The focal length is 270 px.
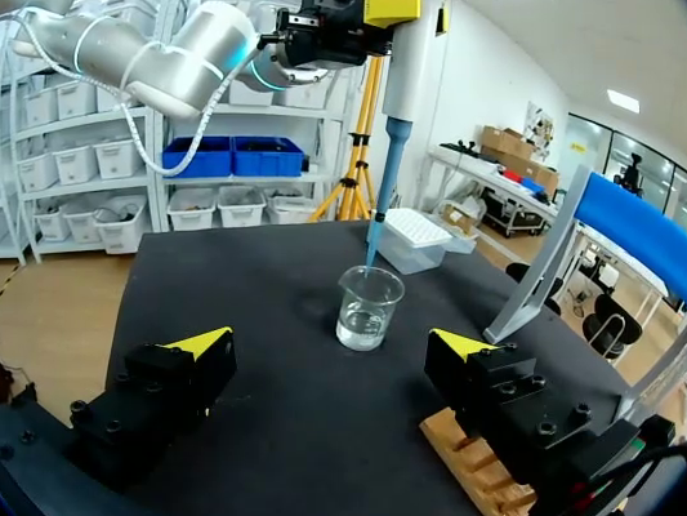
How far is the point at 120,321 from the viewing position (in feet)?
0.82

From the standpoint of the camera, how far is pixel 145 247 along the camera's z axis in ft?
1.27

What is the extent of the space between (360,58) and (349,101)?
57.82 inches

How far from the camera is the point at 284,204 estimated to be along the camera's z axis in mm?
1804

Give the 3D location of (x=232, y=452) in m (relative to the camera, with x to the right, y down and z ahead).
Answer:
(-0.093, 0.171, 0.177)

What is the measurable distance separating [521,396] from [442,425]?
0.19 metres

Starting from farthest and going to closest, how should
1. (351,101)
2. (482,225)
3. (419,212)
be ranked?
(482,225)
(351,101)
(419,212)

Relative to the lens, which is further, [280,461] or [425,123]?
[425,123]

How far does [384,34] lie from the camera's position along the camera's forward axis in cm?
17.6

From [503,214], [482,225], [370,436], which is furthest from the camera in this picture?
[482,225]

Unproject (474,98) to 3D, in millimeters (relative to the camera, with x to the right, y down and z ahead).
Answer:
(1564, -1812, 2501)

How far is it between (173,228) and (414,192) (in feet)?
7.81

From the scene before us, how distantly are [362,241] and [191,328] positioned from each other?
355 millimetres

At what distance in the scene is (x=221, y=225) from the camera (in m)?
1.63

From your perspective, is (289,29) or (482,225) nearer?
(289,29)

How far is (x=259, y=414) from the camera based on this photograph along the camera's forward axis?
0.22 metres

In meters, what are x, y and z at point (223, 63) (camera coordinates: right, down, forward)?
(-0.158, -0.254, 0.266)

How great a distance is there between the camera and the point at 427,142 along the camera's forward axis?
2574 mm

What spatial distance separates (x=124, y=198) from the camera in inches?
53.44

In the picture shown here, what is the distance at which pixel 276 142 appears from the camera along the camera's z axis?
5.940 feet

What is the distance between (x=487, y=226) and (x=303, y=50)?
340.2 cm

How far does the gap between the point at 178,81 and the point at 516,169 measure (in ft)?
10.81

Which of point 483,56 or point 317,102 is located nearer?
point 317,102
